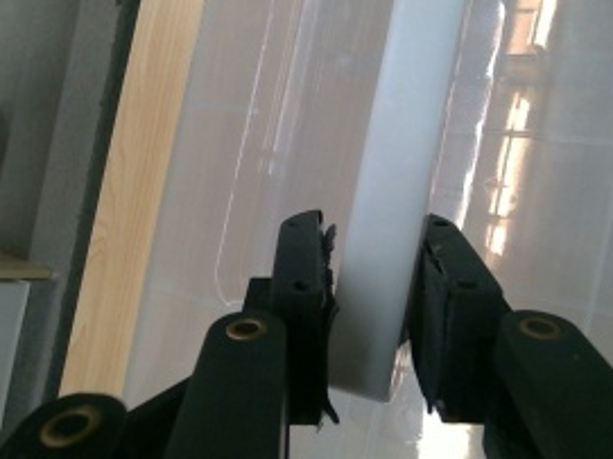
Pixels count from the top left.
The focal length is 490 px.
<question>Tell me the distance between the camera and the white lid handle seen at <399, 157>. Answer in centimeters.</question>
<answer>~9.0 cm</answer>
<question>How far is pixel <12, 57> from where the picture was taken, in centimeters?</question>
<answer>~168.0 cm</answer>
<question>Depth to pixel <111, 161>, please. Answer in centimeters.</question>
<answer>~45.8 cm</answer>
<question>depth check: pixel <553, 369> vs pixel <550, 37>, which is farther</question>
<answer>pixel <550, 37></answer>
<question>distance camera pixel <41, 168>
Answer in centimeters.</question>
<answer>~153.2 cm</answer>
